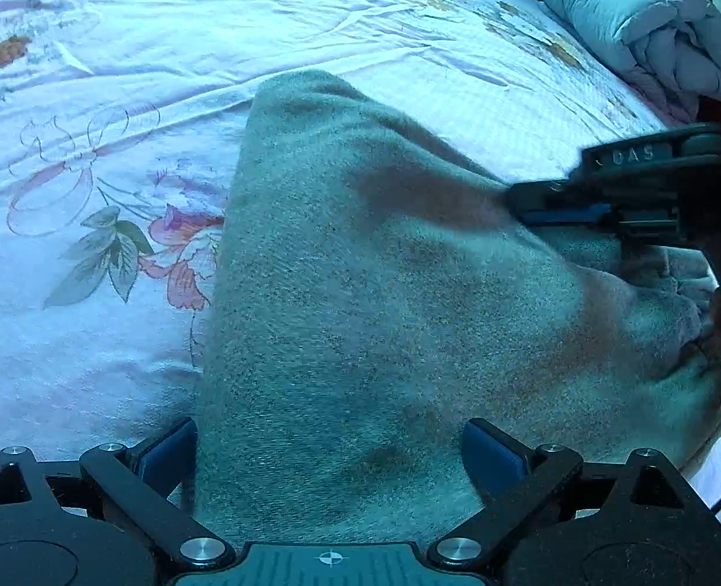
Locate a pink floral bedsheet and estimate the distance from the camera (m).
(40, 90), 0.228 metres
